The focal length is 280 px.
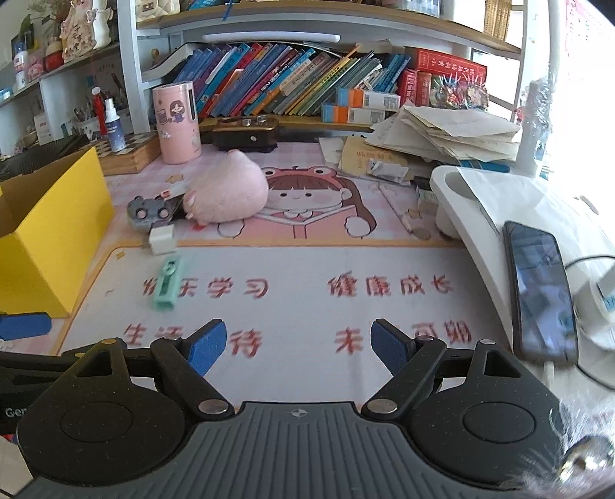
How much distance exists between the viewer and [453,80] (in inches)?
21.17

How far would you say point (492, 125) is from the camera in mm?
418

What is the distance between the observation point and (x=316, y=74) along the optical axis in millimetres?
579

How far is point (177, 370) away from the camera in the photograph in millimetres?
69

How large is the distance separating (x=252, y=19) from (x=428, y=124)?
483 millimetres

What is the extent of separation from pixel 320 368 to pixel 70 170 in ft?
1.16

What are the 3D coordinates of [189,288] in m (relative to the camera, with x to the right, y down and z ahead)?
(-0.110, 0.035, 0.279)

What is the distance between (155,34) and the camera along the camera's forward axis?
50.4 centimetres

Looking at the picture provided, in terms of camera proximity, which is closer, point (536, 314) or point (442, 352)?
point (442, 352)

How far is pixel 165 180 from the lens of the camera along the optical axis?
1.540 ft

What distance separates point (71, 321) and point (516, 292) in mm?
442

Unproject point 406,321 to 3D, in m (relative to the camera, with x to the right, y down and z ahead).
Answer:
(0.103, 0.063, 0.250)

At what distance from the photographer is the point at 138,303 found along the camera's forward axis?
0.858ft

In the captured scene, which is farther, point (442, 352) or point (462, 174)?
point (462, 174)

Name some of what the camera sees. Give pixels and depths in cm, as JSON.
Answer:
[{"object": "grey toy car", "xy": [149, 209], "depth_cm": 31.9}, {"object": "white charger cube", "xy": [162, 239], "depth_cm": 30.5}, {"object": "phone", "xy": [541, 288], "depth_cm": 19.2}, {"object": "white stand", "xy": [479, 244], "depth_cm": 24.9}, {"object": "pink plush", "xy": [226, 192], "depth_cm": 32.6}]

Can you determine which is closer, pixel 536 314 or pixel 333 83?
pixel 536 314

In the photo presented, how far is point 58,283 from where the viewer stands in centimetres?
22.3

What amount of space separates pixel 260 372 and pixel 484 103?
78.0cm
